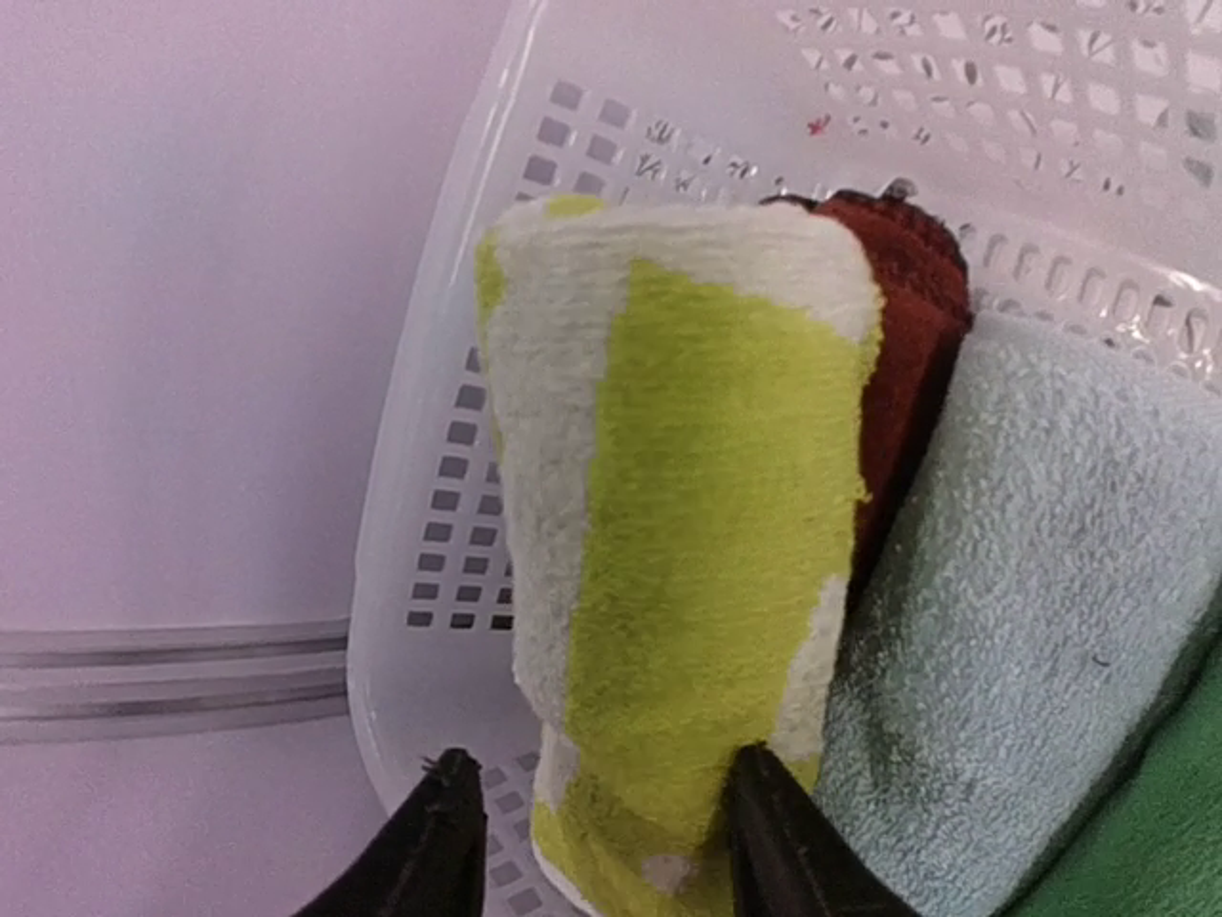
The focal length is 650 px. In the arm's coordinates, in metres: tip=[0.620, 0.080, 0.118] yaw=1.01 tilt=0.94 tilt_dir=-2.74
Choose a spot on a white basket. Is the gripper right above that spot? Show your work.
White basket: pixel (1051, 125)
Spot straight below the gripper: (607, 778)
Error right in the image ≈ 0.058 m
Error up in the image ≈ 0.119 m
Image right, in the arm's axes = (cos(yaw), sin(yaw)) = (cos(1.01), sin(1.01)) = (0.532, 0.847)
Image up, in the arm's axes = (-sin(yaw), cos(yaw)) = (-0.847, 0.532)
Move = error right × image right + error up × image up = 0.058 × (0.532, 0.847) + 0.119 × (-0.847, 0.532) = (-0.070, 0.112) m
New position = tip + move = (0.620, 0.080) + (-0.070, 0.112) = (0.550, 0.192) m
Distance to move = √((-0.070)² + 0.112²) = 0.132 m
Lined up (within 0.02 m)? 0.132 ≥ 0.02, so no
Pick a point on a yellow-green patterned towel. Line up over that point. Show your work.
Yellow-green patterned towel: pixel (680, 352)
Spot straight below the gripper: (607, 778)
Error right in the image ≈ 0.023 m
Error up in the image ≈ 0.062 m
Image right, in the arm's axes = (cos(yaw), sin(yaw)) = (cos(1.01), sin(1.01)) = (0.532, 0.847)
Image up, in the arm's axes = (-sin(yaw), cos(yaw)) = (-0.847, 0.532)
Move = error right × image right + error up × image up = 0.023 × (0.532, 0.847) + 0.062 × (-0.847, 0.532) = (-0.040, 0.052) m
New position = tip + move = (0.620, 0.080) + (-0.040, 0.052) = (0.580, 0.132) m
Distance to move = √((-0.040)² + 0.052²) = 0.066 m
Lined up already (within 0.02 m)? 0.066 ≥ 0.02, so no
